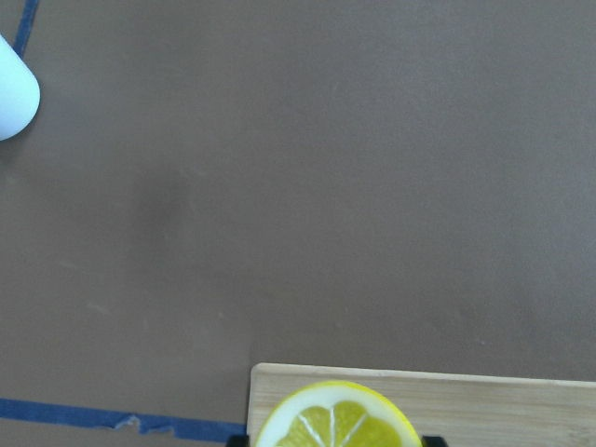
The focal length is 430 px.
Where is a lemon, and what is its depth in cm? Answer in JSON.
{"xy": [337, 421], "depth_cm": 13.6}
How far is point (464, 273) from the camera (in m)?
0.240
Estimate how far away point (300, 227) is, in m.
0.254
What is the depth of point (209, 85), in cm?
28.1
